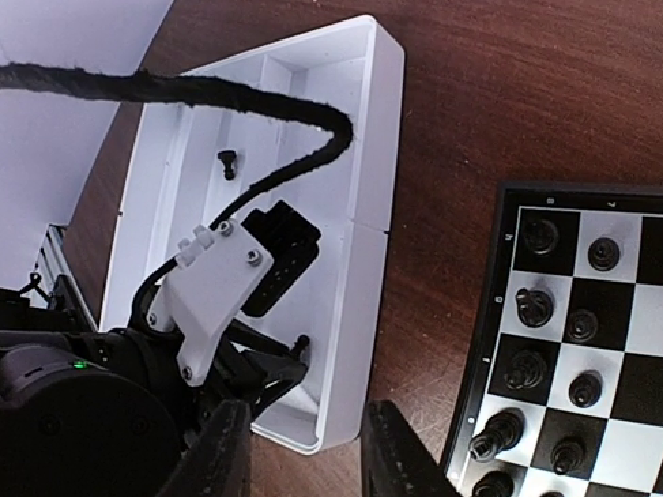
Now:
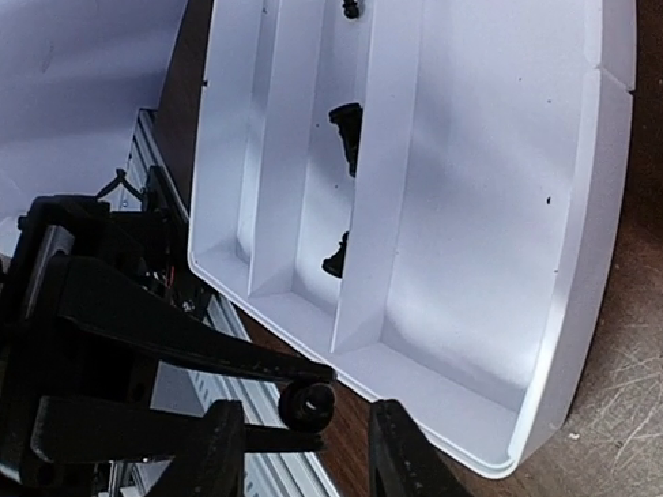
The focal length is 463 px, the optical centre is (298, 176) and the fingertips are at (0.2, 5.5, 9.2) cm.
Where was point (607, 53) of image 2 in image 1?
[360, 213]
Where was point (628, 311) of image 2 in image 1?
[389, 357]
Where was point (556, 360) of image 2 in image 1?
[333, 390]
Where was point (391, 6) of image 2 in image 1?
[253, 174]
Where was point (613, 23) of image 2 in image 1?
[367, 196]
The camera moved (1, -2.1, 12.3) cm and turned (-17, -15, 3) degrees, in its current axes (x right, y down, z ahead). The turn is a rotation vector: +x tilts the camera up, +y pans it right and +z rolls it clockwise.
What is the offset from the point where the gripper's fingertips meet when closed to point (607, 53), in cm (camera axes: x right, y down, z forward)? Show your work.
Same point in image 1: (360, 213)
Lens distortion: too large to triangulate
Depth ≈ 10.9 cm
Right of the camera ≈ 8.9 cm
Down from the camera ≈ -3.5 cm
Offset = (right, down, depth) - fingertips = (8.9, -3.5, 10.9) - (0.2, 5.5, 9.2) = (8.7, -9.0, 1.7) cm
Between the fingers? no
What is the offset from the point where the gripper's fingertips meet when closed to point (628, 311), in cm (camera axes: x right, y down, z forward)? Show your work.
Same point in image 1: (389, 357)
Lens distortion: too large to triangulate
Depth ≈ 12.8 cm
Right of the camera ≈ 11.5 cm
Down from the camera ≈ 4.7 cm
Offset = (right, down, depth) - fingertips = (11.5, 4.7, 12.8) - (0.2, 5.5, 9.2) = (11.3, -0.8, 3.6) cm
Between the fingers? no
